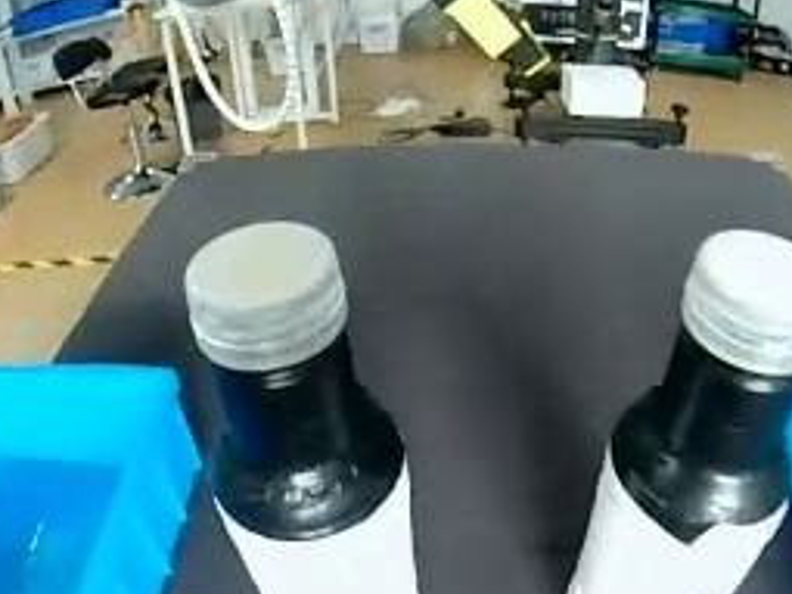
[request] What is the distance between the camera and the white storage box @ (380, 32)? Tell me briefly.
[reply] Close to 361 centimetres.
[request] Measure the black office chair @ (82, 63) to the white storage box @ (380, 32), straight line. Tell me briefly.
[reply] ~209 centimetres
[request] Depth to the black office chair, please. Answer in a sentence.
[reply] The black office chair sits about 200 centimetres away.
